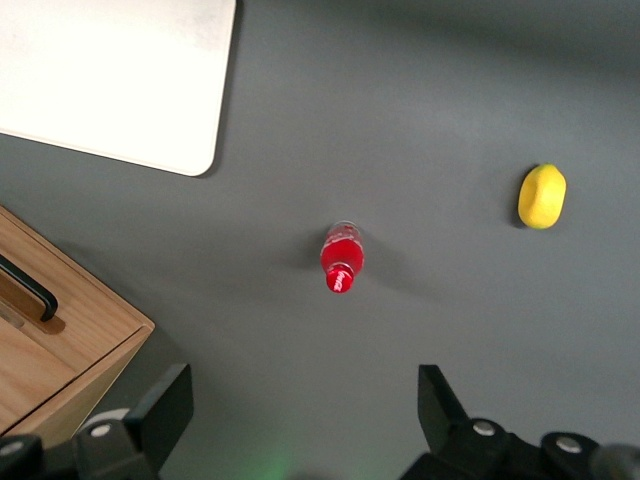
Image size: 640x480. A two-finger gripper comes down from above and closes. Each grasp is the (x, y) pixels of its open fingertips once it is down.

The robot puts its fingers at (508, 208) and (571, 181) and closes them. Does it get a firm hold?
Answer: Yes

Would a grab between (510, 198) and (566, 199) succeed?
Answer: Yes

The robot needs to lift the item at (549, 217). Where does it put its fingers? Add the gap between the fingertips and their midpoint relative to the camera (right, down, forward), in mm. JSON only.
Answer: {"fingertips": [[511, 194], [565, 202]], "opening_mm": 72, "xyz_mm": [289, -57, 518]}

